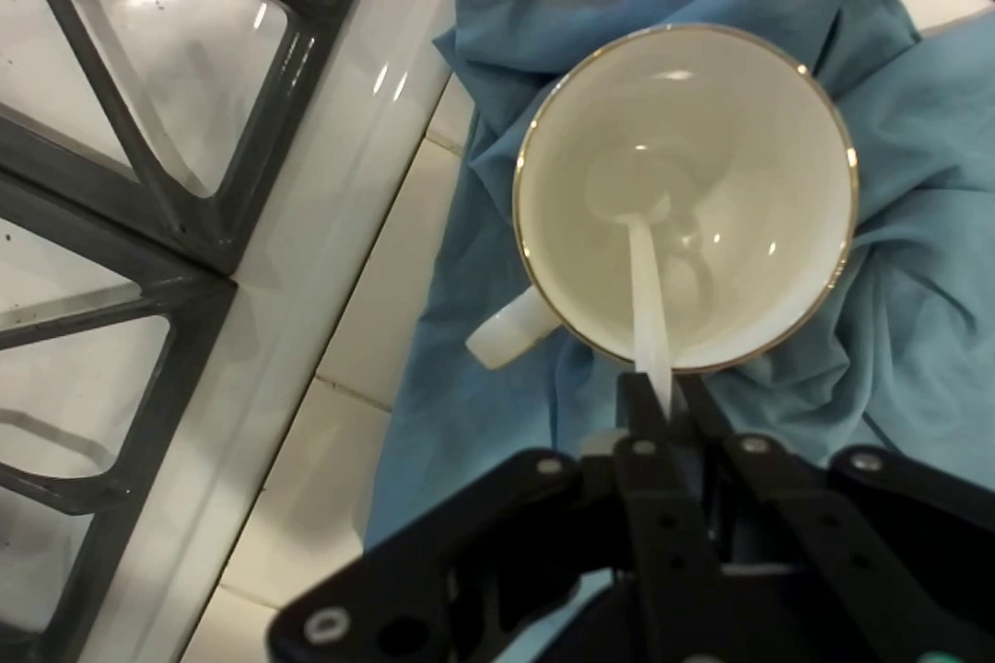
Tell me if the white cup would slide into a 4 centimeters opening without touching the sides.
No.

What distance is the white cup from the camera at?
It's about 19.6 centimeters away.

